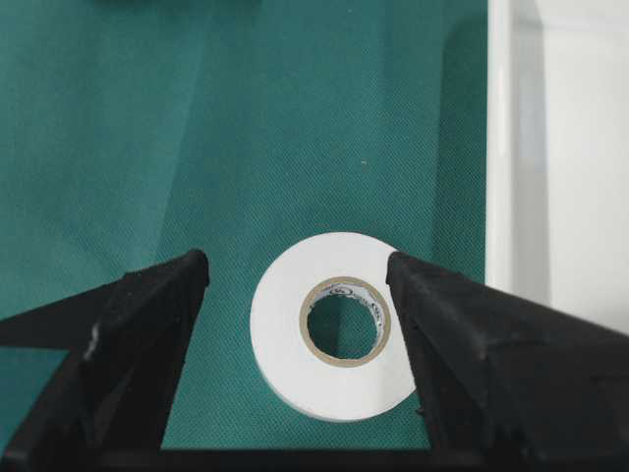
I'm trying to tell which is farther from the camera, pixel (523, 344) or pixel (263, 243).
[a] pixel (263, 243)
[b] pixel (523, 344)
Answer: [a] pixel (263, 243)
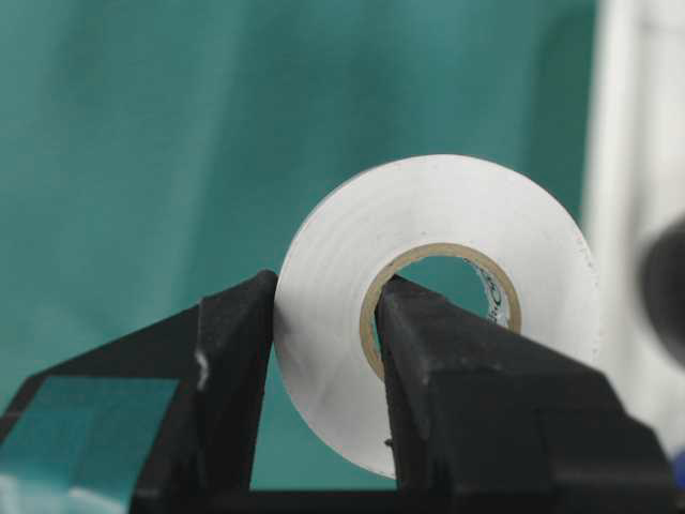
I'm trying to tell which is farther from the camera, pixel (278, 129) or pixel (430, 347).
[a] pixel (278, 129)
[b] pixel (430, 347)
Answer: [a] pixel (278, 129)
